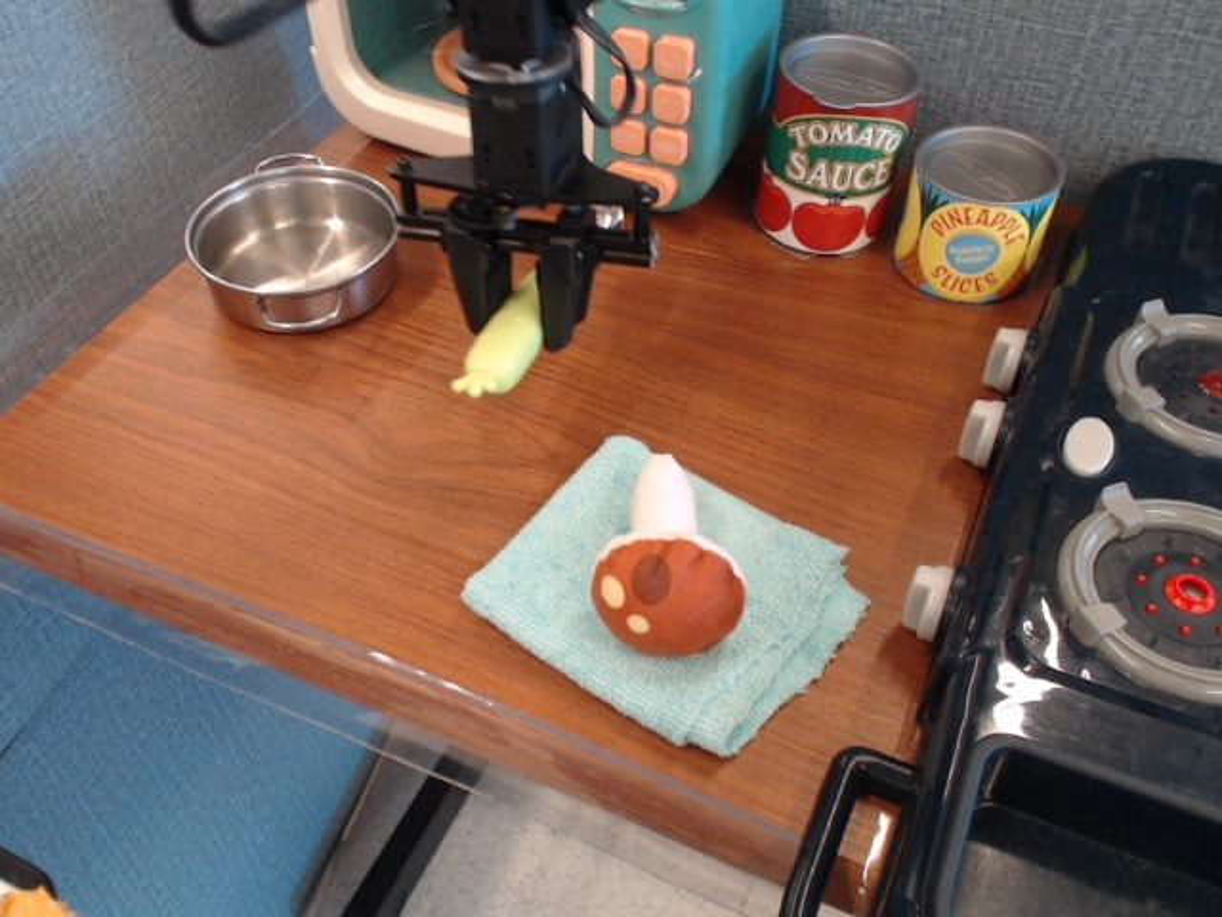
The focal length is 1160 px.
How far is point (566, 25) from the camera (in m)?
0.383
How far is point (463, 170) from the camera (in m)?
0.427
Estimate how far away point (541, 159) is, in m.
0.404
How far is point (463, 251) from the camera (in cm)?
43.2
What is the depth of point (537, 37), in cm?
37.7
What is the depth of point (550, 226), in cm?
43.1
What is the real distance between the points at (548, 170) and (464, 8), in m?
0.060
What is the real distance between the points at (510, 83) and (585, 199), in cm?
5.0
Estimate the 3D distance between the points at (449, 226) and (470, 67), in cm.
6.3
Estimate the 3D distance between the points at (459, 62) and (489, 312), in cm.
9.8
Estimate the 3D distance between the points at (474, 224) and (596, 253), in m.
0.047
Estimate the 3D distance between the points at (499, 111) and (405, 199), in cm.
6.1
